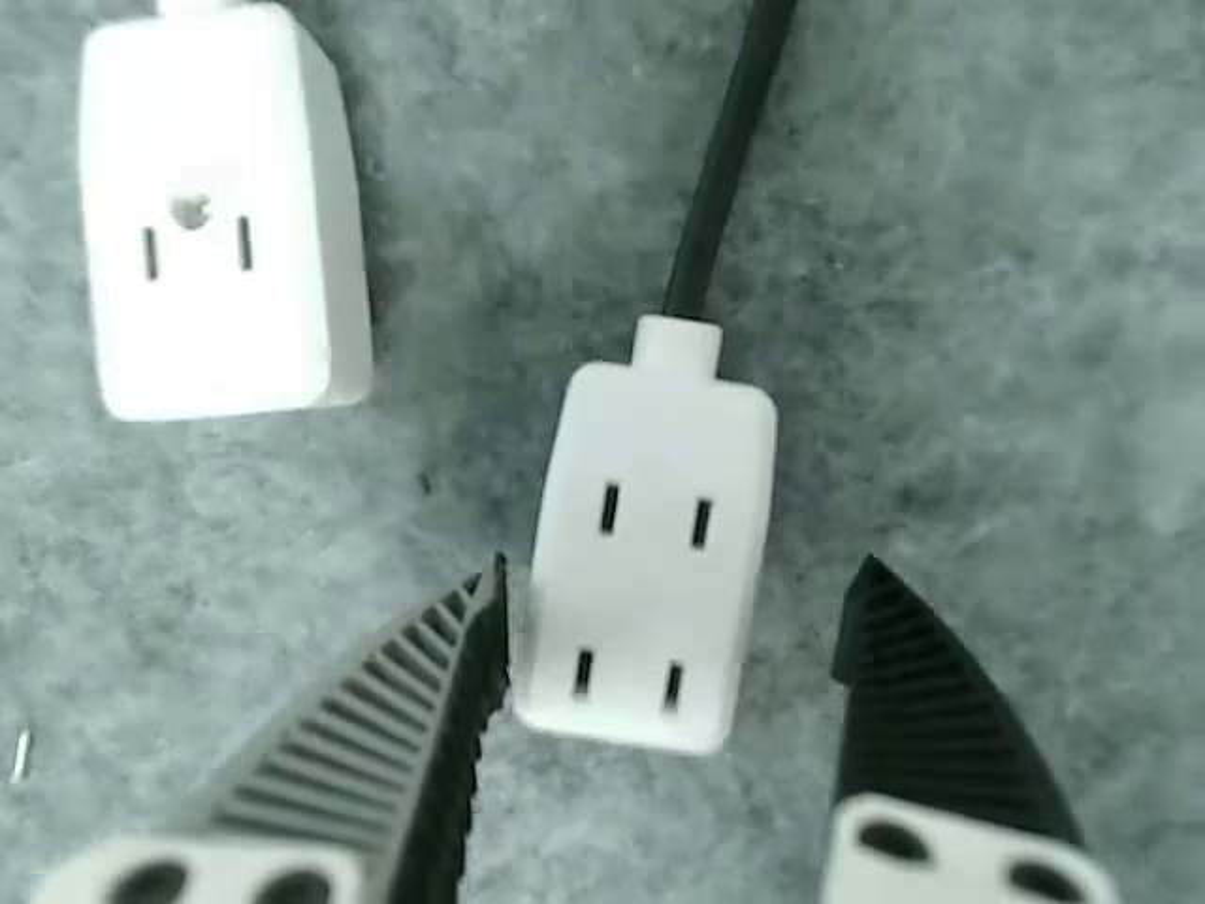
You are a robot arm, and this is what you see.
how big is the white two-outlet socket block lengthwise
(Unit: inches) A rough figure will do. 2 in.
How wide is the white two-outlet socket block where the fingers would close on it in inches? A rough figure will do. 1 in.
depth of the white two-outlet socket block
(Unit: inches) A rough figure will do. 4 in.
